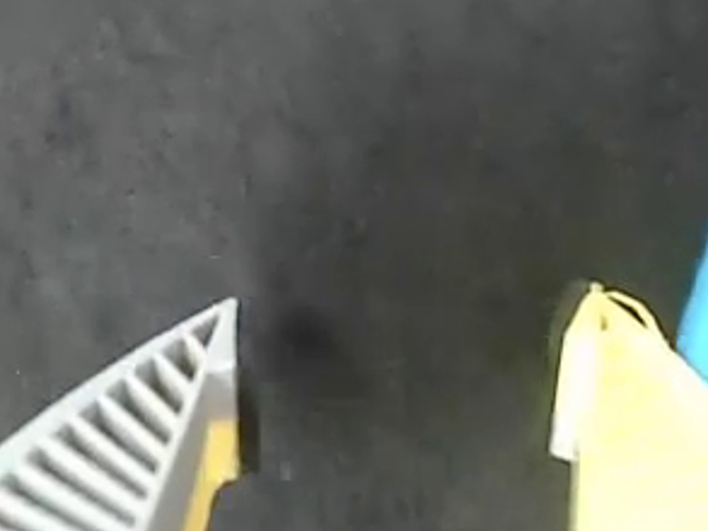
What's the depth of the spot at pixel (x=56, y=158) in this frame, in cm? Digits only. 13.0
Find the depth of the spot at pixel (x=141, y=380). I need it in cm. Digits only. 10.9
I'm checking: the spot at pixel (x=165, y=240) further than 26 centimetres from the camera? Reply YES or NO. NO
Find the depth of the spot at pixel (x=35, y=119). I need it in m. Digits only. 0.129
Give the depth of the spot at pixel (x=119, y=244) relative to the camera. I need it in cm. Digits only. 13.2
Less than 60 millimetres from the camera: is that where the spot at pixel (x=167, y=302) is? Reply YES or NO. NO
